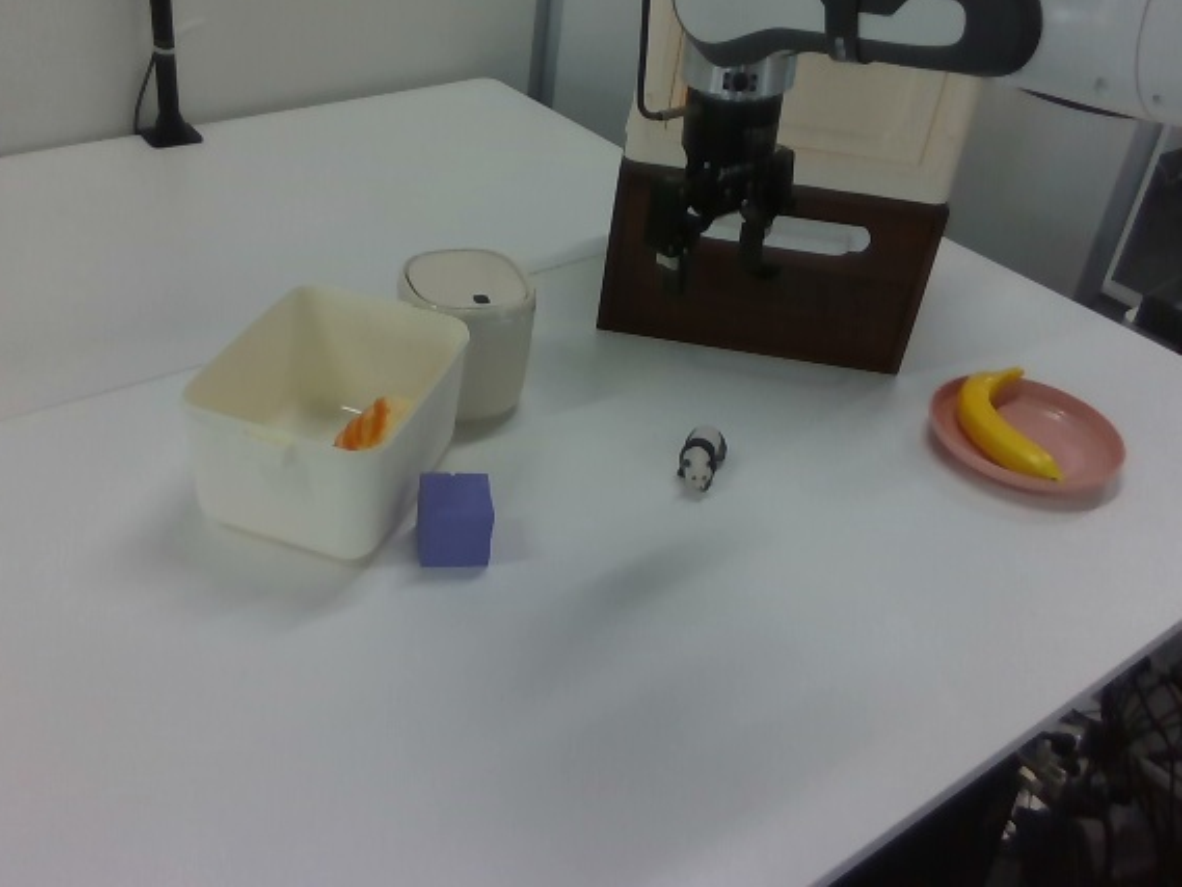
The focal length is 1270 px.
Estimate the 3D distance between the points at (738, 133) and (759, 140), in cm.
1.9
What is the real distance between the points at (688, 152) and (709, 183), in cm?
2.9
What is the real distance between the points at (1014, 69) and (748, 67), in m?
0.271
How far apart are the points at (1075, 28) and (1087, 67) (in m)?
0.022
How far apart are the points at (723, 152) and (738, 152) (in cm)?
1.1
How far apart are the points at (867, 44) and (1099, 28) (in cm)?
12.6
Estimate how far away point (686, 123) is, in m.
0.989
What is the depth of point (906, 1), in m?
0.705
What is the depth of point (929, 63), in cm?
71.1
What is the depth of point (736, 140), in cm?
96.5
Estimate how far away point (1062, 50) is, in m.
0.671
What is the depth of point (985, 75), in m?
0.697
